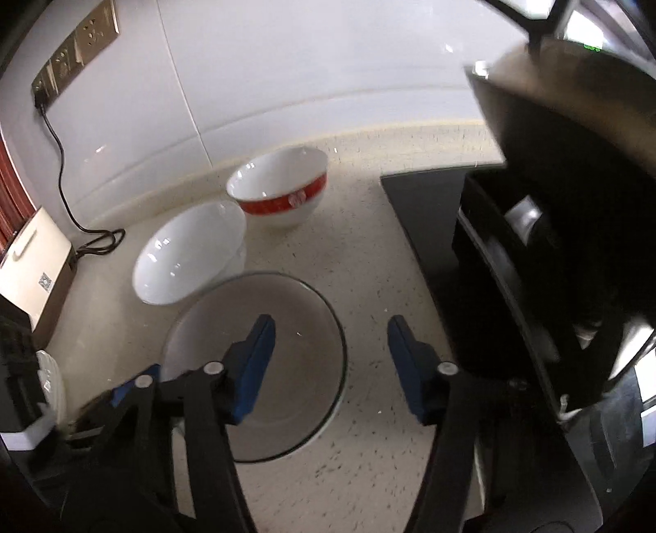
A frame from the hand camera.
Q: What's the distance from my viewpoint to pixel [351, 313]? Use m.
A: Roughly 0.191 m.
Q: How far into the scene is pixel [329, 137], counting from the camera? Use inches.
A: Its depth is about 12.2 in.
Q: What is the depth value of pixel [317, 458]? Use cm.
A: About 12.3 cm from the camera.
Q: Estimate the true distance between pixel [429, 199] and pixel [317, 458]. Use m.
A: approx 0.263 m
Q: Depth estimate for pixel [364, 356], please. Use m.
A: Approximately 0.167 m.
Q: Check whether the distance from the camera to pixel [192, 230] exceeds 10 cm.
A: yes
